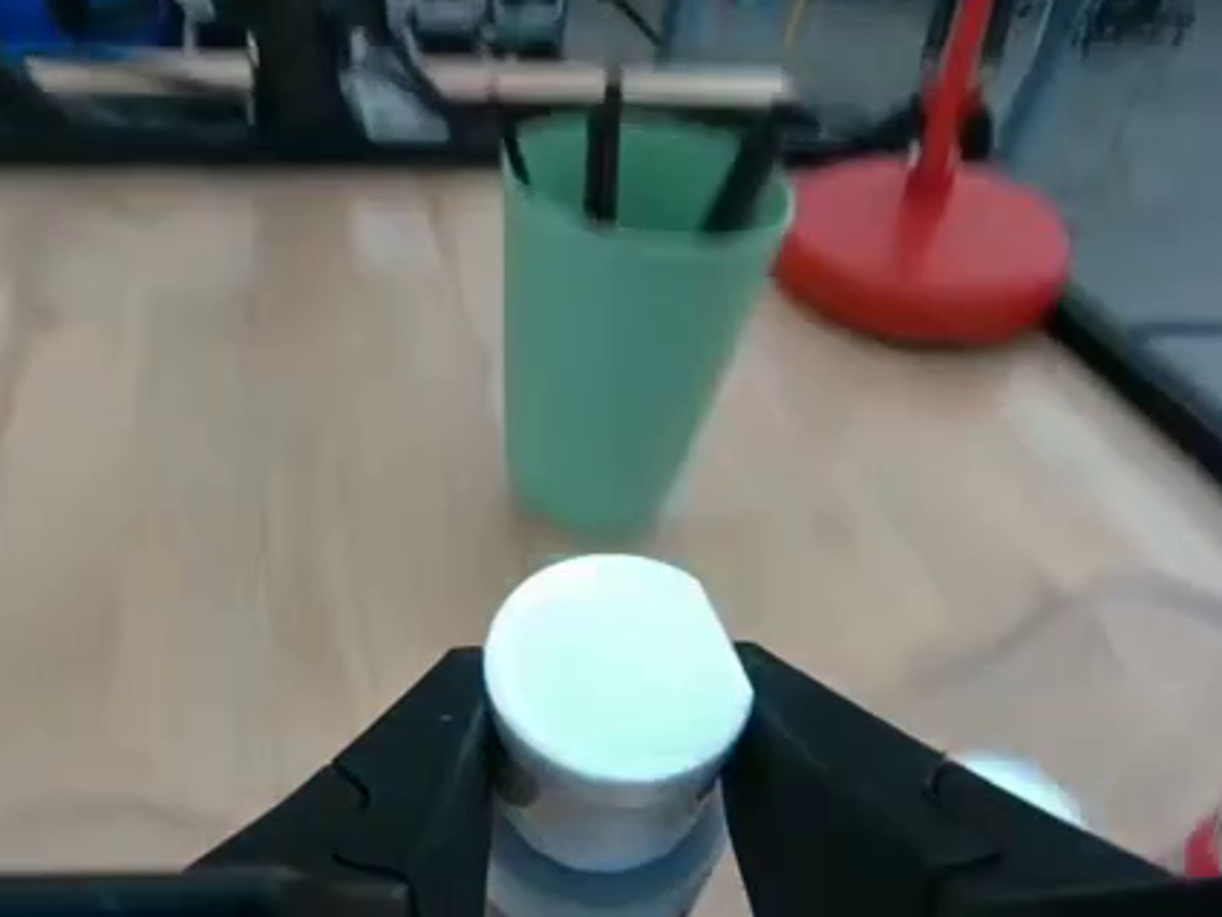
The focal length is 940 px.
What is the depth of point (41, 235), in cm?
45.0
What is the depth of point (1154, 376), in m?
0.427
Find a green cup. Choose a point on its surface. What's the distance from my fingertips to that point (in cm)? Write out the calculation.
Where the fingertips would meet: at (599, 683), depth ≈ 10.9 cm
Green cup: at (629, 298), depth ≈ 25.4 cm
Ahead = object depth − fingertip depth = 25.4 − 10.9 = 14.5 cm
Right of the fingertips ≈ 2.2 cm
Down from the fingertips ≈ -8.0 cm
Distance = √(ahead² + right² + down²) = √(14.5² + 2.2² + (-8.0)²) = 16.7 cm
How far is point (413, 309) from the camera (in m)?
0.432
